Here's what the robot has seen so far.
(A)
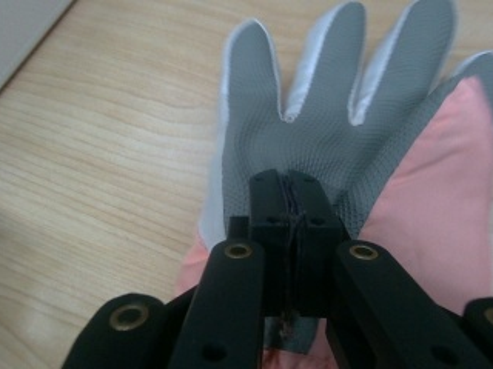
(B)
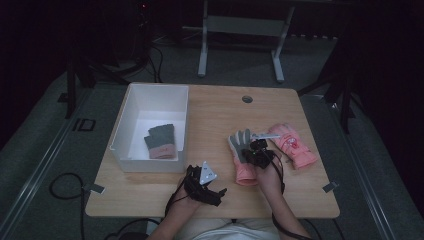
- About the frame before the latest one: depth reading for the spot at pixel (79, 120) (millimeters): 195
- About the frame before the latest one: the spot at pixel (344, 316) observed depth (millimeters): 70
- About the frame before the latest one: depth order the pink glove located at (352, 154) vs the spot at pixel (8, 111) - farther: spot at pixel (8, 111)
